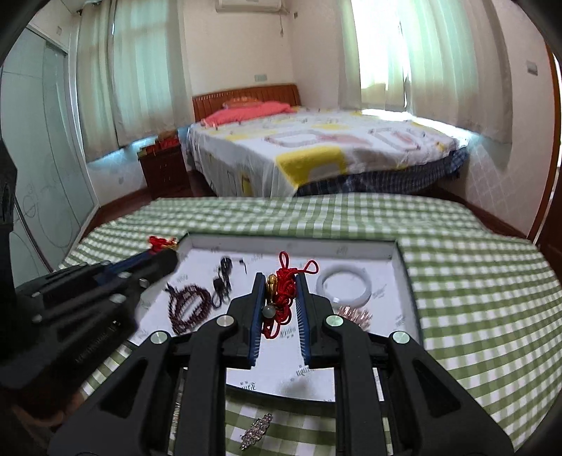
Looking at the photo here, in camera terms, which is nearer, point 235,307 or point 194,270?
point 235,307

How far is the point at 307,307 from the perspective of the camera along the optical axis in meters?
0.08

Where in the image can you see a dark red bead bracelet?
[186,309]

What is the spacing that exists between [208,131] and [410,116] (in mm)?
1613

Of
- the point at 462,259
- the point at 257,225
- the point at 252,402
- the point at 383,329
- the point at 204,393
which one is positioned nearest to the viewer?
the point at 204,393

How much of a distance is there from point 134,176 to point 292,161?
7.684 feet

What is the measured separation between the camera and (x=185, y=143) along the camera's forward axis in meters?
2.15

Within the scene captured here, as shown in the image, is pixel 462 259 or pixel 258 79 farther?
pixel 258 79

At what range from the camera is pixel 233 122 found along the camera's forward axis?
183.4 centimetres

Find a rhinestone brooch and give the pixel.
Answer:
[256, 430]

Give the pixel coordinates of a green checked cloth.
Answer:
(474, 281)

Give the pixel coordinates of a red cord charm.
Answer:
(285, 298)

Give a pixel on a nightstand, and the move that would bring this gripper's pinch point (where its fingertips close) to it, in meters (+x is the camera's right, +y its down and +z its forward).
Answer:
(165,172), offset (-1.158, -0.579, 1.788)

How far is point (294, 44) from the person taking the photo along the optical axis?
6.907ft

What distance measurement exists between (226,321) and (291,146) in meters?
0.63

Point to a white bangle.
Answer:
(342, 288)

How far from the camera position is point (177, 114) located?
6.387 feet

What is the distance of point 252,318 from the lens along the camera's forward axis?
0.254ft

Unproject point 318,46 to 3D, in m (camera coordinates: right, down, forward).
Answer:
(0.437, -2.080, 1.823)

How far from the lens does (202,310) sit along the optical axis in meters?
0.24

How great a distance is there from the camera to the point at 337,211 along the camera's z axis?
0.45 meters

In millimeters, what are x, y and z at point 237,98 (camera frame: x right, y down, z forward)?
(-468, -1412, 2052)

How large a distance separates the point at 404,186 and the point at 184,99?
2.24 m
